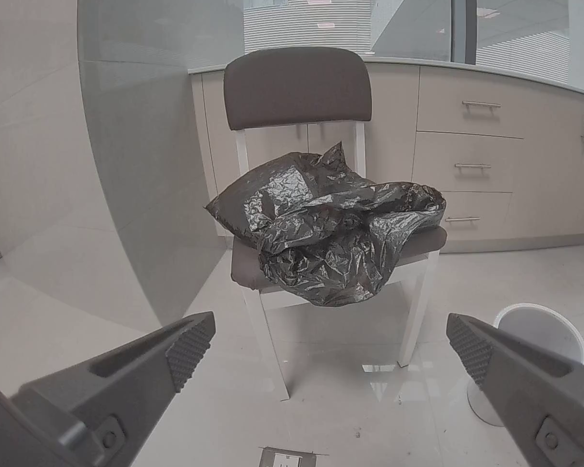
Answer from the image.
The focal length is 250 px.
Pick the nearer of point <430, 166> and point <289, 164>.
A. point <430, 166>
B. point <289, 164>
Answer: B. point <289, 164>
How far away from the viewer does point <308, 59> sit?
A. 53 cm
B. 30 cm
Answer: A. 53 cm
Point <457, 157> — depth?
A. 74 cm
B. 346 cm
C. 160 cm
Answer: A. 74 cm
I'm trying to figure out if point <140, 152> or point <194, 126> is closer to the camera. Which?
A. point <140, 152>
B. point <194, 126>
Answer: A. point <140, 152>
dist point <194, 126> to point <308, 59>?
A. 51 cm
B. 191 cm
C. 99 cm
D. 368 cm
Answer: A. 51 cm
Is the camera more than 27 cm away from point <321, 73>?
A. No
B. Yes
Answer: B. Yes
